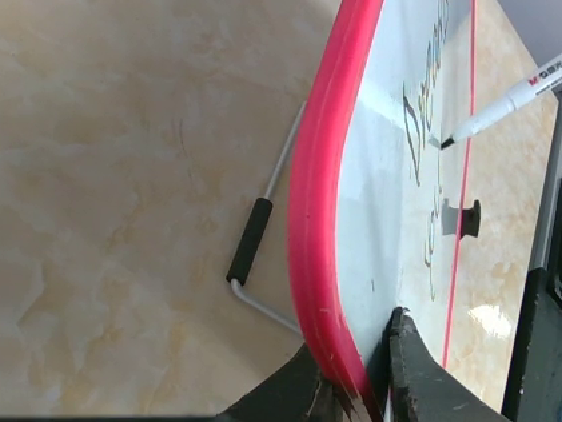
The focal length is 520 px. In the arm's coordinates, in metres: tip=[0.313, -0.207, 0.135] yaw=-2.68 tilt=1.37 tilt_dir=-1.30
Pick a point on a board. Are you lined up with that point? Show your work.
Board: pixel (375, 195)
Going straight down, the gripper lands at: (182, 387)
Offset right in the image ~ -0.033 m (measured in the arm's xy plane; from this camera angle, the point appears right of the landing spot)
Offset up in the image ~ 0.013 m
Image right, in the arm's axes = (cos(yaw), sin(yaw)) = (cos(-2.68), sin(-2.68)) = (-0.895, -0.445)
Image up, in the arm's axes = (-sin(yaw), cos(yaw)) = (0.445, -0.895)
Move = offset right * image right + offset up * image up = -0.033 * (-0.895, -0.445) + 0.013 * (0.445, -0.895) = (0.035, 0.003) m
New position = tip + move = (0.313, -0.207) + (0.035, 0.003) = (0.348, -0.204) m
Length of the move = sqrt(0.035**2 + 0.003**2) = 0.035 m
Lined up (within 0.02 m)? 0.035 >= 0.02, so no
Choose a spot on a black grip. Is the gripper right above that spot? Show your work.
Black grip: pixel (256, 222)
Going straight down, the gripper lands at: (182, 387)
Offset right in the image ~ 0.027 m
Offset up in the image ~ 0.090 m
Image right, in the arm's axes = (cos(yaw), sin(yaw)) = (cos(-2.68), sin(-2.68)) = (-0.895, -0.445)
Image up, in the arm's axes = (-sin(yaw), cos(yaw)) = (0.445, -0.895)
Move = offset right * image right + offset up * image up = 0.027 * (-0.895, -0.445) + 0.090 * (0.445, -0.895) = (0.016, -0.093) m
New position = tip + move = (0.313, -0.207) + (0.016, -0.093) = (0.329, -0.300) m
Length of the move = sqrt(0.016**2 + (-0.093)**2) = 0.094 m
Lined up (within 0.02 m)? 0.094 >= 0.02, so no
